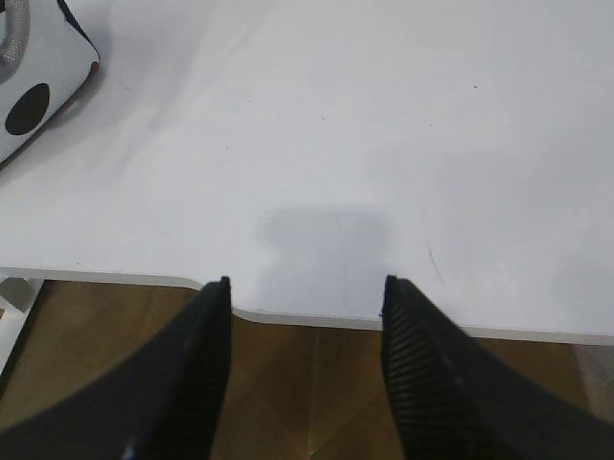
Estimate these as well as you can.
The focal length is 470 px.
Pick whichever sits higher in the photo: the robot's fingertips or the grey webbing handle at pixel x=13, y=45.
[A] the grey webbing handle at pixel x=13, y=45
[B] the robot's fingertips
A
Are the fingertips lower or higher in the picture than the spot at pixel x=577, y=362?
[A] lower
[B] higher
B
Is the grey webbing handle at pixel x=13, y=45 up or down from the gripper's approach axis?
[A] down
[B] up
B
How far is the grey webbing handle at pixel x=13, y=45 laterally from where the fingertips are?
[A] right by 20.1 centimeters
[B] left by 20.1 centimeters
B
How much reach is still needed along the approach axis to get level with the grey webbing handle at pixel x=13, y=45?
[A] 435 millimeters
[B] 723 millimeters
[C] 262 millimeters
C
